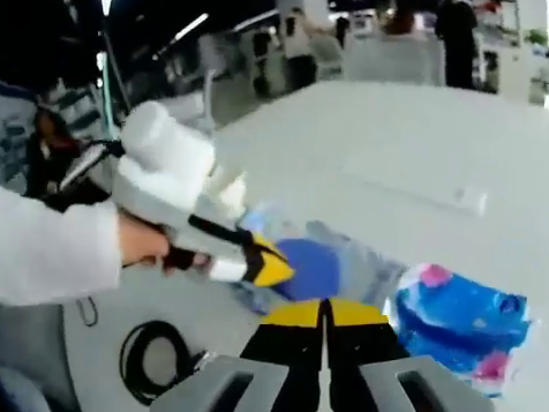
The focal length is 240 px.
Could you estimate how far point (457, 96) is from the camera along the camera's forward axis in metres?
0.519

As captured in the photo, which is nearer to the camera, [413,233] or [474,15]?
[413,233]

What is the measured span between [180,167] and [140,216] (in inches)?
1.77

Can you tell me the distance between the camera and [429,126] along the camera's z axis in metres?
0.426

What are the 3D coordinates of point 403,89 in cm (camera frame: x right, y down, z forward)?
(41.1, -38.4, 65.4)

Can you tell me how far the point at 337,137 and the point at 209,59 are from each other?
4.359 meters

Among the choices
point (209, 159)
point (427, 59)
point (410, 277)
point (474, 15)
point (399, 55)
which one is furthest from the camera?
point (474, 15)

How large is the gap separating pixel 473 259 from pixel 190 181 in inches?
10.94

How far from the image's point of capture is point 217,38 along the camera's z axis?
355.1 cm

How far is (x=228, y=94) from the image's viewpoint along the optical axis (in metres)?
4.054

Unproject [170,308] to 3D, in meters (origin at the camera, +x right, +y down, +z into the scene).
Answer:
(-0.138, 0.131, 0.274)

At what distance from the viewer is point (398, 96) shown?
60.8cm

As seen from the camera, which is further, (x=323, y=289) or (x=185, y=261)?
(x=323, y=289)

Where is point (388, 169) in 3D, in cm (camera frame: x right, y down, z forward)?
(18.0, -5.8, 35.7)

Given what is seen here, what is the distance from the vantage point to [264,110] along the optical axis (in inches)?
32.05

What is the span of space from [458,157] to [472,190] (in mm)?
95

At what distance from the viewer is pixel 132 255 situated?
151 millimetres

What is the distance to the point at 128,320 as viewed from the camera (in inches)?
10.66

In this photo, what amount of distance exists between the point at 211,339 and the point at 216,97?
4.499 meters

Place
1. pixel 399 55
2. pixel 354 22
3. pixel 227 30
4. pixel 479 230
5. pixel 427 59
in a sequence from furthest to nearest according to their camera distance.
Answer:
pixel 227 30
pixel 354 22
pixel 399 55
pixel 427 59
pixel 479 230

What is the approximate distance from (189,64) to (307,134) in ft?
14.383

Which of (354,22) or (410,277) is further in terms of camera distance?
(354,22)

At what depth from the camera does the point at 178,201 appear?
155 mm
